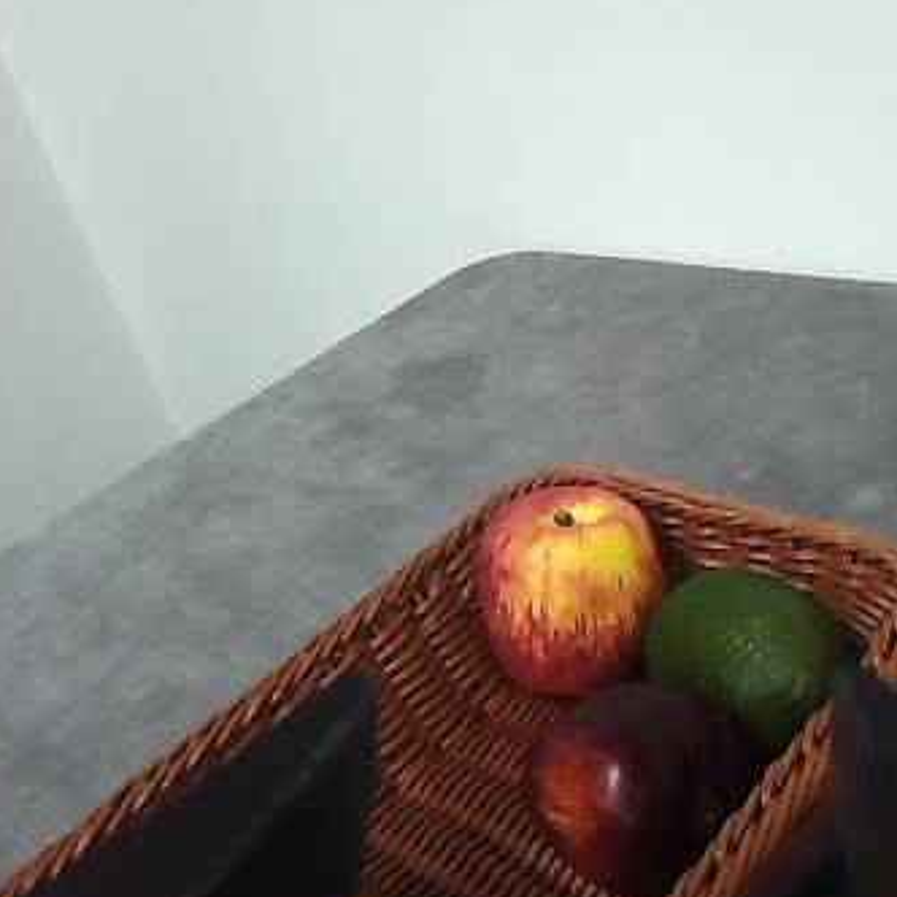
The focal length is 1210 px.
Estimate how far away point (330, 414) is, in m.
0.75
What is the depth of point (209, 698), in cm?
53.1
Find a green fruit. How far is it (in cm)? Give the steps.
Location: (747, 641)
Edge pixels: (713, 699), (783, 584)
Size in the image = √((783 − 713)² + (699 − 584)²) = 135 px
Real size ≈ 4.5 cm
Distance from the camera = focal length × real size ÷ size in the image = 1210 × 4.5 ÷ 135 = 40.3 cm
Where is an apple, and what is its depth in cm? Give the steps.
Location: (638, 771)
Edge pixels: (561, 852), (708, 705)
Size in the image = √((708 − 561)² + (852 − 705)²) = 208 px
Real size ≈ 6.0 cm
Distance from the camera = focal length × real size ÷ size in the image = 1210 × 6.0 ÷ 208 = 34.9 cm
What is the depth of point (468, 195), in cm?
92.1
